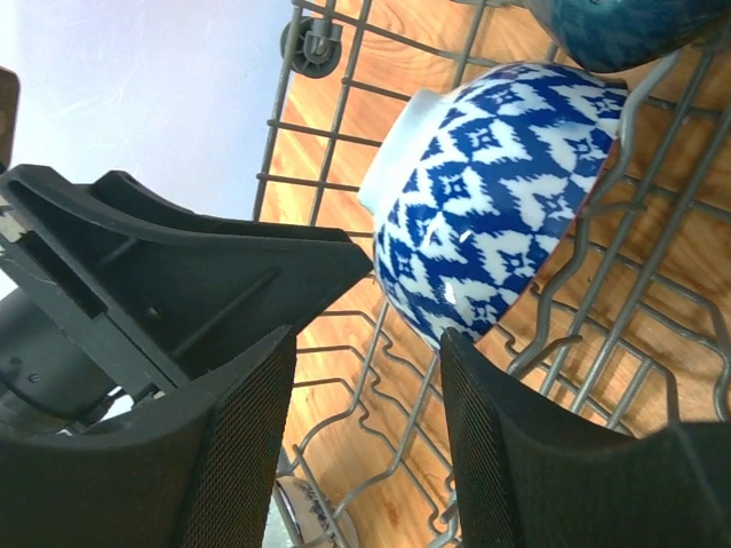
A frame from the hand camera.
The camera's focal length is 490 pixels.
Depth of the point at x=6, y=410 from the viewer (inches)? 7.4
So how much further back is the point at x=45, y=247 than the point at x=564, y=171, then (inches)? 1.9
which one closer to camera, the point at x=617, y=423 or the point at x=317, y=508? point at x=617, y=423
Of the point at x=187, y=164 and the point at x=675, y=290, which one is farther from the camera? point at x=187, y=164
